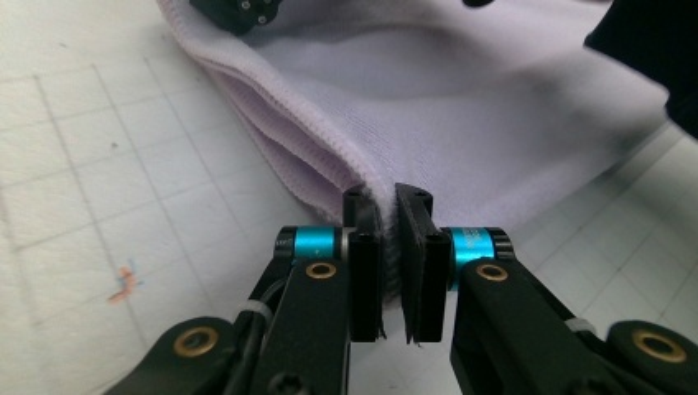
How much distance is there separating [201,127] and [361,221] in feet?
0.306

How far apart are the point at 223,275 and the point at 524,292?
8.9cm

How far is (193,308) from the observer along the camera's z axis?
0.108m

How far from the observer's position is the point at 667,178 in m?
0.215

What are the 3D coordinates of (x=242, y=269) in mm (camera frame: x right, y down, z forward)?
(-35, 24, 118)

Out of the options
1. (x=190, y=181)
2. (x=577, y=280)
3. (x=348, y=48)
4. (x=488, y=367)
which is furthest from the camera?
(x=348, y=48)

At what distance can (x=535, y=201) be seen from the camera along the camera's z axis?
0.516 ft

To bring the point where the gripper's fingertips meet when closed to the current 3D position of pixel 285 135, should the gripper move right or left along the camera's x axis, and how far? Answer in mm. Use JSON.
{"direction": "left", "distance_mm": 31}

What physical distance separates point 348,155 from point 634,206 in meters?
0.183

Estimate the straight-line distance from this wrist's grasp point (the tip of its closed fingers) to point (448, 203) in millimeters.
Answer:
36

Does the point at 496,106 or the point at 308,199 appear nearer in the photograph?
the point at 308,199

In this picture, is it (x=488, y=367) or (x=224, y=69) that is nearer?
(x=488, y=367)

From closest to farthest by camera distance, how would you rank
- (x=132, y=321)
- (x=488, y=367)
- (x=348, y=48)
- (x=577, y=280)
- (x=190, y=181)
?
1. (x=488, y=367)
2. (x=132, y=321)
3. (x=190, y=181)
4. (x=577, y=280)
5. (x=348, y=48)

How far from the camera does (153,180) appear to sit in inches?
4.98

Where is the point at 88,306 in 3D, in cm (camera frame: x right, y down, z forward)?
(-7.4, 3.2, 10.0)

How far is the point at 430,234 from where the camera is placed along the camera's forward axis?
0.253ft

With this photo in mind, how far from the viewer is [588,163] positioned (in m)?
0.184

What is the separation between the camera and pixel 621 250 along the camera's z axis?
17.0cm

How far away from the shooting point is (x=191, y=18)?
0.433 feet

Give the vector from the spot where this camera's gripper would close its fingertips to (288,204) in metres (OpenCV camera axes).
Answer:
(-0.032, -0.003, 0.016)

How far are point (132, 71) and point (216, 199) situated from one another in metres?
0.073

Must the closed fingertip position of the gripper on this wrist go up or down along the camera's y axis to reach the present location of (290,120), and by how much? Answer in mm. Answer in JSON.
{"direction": "up", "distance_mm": 30}

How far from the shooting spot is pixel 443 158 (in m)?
0.153

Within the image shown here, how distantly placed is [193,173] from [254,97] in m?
0.038

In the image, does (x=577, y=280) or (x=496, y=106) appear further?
(x=496, y=106)

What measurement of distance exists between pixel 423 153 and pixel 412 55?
0.071 m

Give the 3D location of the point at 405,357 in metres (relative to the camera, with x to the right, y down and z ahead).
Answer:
(0.019, 0.053, 0.117)
